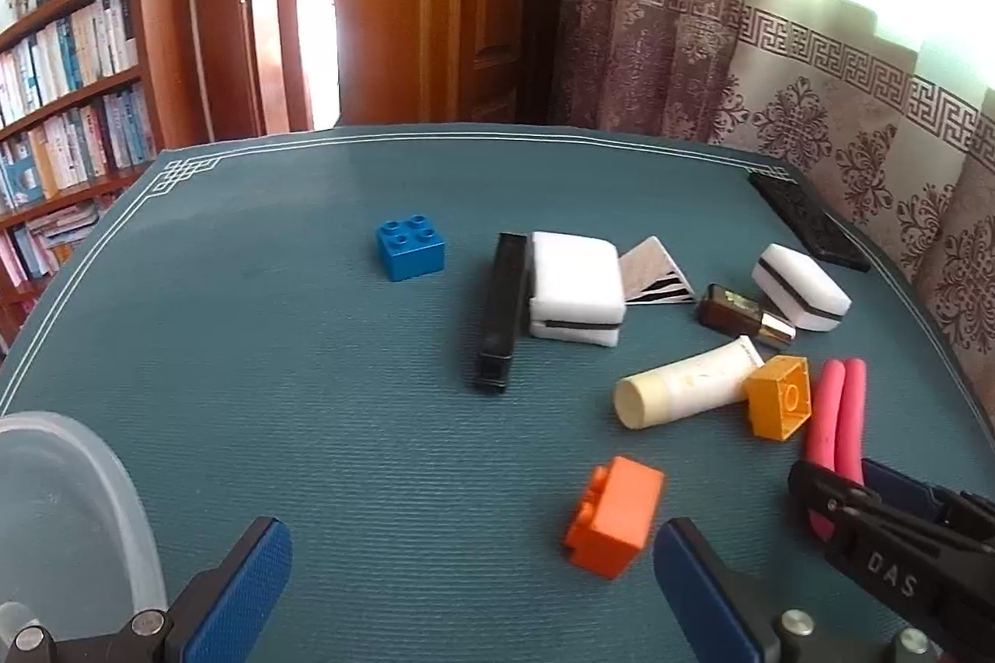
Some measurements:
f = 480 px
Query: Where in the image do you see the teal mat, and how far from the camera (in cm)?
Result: x=326, y=341, 23.0 centimeters
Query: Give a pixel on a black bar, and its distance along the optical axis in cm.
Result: x=502, y=310, 21.0 centimeters
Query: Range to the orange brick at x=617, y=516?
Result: 14.5 centimeters.
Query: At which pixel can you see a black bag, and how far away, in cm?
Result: I don't see the black bag anywhere in the frame.
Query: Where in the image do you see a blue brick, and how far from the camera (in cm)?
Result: x=411, y=246, 25.1 centimeters
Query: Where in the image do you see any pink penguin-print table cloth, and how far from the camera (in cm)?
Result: I don't see the pink penguin-print table cloth anywhere in the frame.
